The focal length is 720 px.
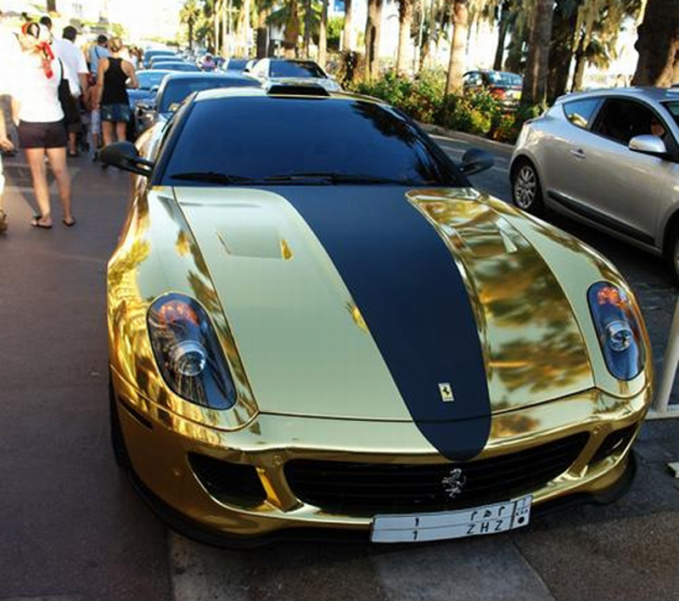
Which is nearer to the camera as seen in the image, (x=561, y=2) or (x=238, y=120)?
(x=238, y=120)

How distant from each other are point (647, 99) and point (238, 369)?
5247mm

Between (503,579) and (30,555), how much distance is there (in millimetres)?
1628

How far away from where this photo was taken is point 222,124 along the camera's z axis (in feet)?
12.6

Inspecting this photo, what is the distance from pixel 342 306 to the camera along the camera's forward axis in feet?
8.43

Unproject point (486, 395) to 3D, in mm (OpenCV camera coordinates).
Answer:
(475, 308, 2320)

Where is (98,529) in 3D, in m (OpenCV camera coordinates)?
(-0.88, 0.84, 2.62)

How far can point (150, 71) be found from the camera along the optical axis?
1727cm

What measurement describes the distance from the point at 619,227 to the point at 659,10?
7406 mm

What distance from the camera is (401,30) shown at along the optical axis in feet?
85.8

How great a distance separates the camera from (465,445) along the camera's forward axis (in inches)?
86.4

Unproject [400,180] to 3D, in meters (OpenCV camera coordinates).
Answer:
(0.32, -0.63, 3.77)

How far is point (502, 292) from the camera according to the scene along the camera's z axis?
8.95 ft

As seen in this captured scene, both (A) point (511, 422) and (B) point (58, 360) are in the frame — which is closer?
(A) point (511, 422)

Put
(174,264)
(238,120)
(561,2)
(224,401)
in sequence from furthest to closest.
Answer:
1. (561,2)
2. (238,120)
3. (174,264)
4. (224,401)

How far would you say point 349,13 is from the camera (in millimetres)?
30844

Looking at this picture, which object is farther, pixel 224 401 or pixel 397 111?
pixel 397 111

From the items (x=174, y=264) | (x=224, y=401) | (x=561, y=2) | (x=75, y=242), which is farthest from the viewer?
(x=561, y=2)

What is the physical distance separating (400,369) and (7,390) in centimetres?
225

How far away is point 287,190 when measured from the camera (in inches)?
137

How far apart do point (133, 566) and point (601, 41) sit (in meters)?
39.8

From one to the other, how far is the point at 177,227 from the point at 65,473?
111cm

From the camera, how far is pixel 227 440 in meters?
2.15
